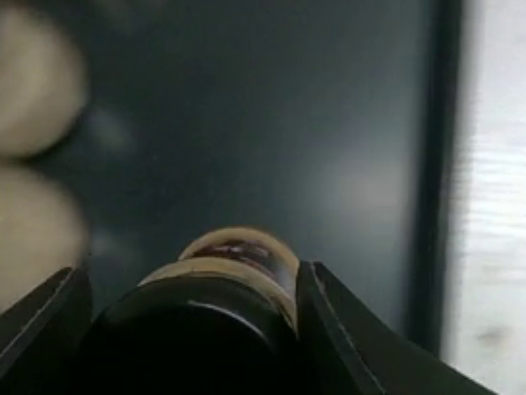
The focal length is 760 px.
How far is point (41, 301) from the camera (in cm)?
12.3
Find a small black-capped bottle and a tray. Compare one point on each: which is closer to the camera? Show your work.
Small black-capped bottle: at (190, 390), depth ≈ 11.6 cm
Tray: at (267, 41), depth ≈ 33.5 cm
Depths: 11.6 < 33.5
Closer: small black-capped bottle
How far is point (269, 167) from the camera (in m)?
0.324
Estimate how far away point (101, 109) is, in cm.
34.1
